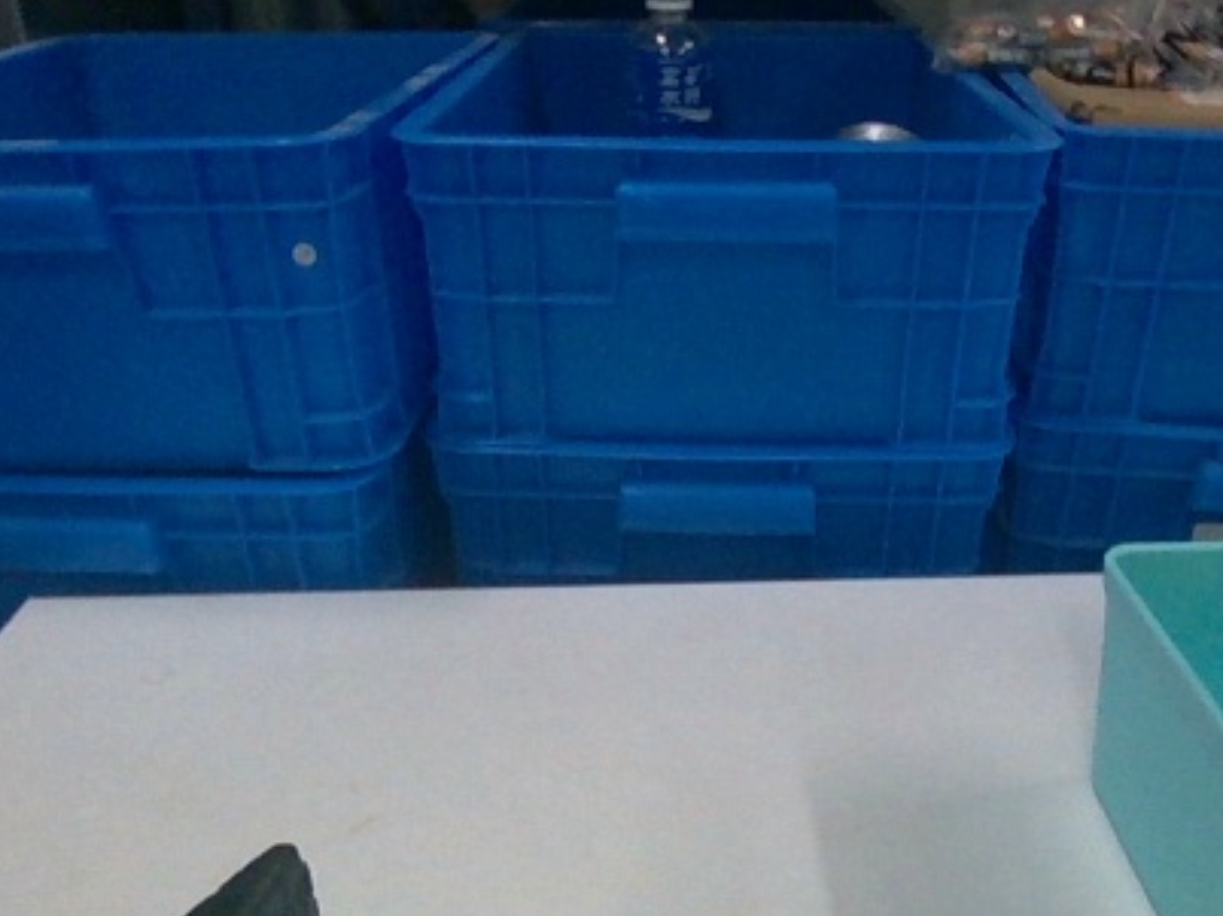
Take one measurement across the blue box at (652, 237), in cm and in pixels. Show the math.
Real span ≈ 29.0 cm
Endpoints: (427, 237), (1023, 237)
Span in the image = 1023 - 427 = 596 px
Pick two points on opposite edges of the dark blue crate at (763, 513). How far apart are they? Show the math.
Real span ≈ 29.3 cm
Endpoints: (451, 511), (983, 516)
Span in the image = √((983 - 451)² + (516 - 511)²) = 532 px
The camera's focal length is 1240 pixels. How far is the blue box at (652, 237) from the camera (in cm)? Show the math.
Distance from the camera = focal length · real span / span in the image = 1240 · 29.0 / 596 = 60.3 cm
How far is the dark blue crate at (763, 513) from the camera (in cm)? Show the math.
Distance from the camera = focal length · real span / span in the image = 1240 · 29.3 / 532 = 68.3 cm
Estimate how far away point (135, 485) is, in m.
0.604
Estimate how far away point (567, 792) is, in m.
0.494
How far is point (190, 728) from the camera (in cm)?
52.6
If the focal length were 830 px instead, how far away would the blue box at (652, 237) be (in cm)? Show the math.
Distance from the camera = focal length · real span / span in the image = 830 · 29.0 / 596 = 40.4 cm
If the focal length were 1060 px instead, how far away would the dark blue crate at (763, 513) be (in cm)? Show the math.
Distance from the camera = focal length · real span / span in the image = 1060 · 29.3 / 532 = 58.4 cm
